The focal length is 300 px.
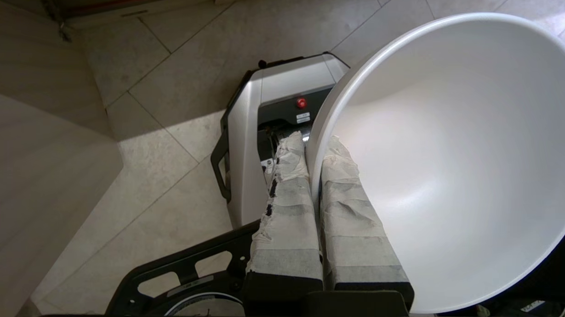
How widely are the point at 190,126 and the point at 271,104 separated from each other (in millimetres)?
361

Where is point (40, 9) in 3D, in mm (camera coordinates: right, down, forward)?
(-536, -330, 665)

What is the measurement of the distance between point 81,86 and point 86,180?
264 millimetres

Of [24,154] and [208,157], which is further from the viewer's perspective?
[208,157]

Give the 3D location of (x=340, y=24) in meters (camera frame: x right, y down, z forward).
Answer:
(0.213, -0.491, 1.091)

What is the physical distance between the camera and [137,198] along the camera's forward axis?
3.443 ft

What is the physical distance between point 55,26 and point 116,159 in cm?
37.2

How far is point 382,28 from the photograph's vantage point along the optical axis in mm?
1139

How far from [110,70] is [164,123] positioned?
22.3 centimetres

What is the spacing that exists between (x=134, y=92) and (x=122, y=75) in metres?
0.059

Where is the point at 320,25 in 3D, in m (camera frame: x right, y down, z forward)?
(0.136, -0.477, 1.072)

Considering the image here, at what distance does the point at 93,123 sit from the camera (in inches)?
30.87

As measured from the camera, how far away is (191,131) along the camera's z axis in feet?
3.421

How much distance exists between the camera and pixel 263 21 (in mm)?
1018

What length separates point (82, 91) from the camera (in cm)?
76.6

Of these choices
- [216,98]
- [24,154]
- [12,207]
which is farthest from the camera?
[216,98]

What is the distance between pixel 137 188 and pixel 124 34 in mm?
500

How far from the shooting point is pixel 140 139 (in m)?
1.004

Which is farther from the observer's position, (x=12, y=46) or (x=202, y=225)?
(x=202, y=225)

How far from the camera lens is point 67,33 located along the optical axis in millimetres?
757

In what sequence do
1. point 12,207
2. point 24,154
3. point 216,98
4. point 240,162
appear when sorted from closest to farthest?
point 12,207, point 24,154, point 240,162, point 216,98

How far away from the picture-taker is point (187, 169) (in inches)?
42.20
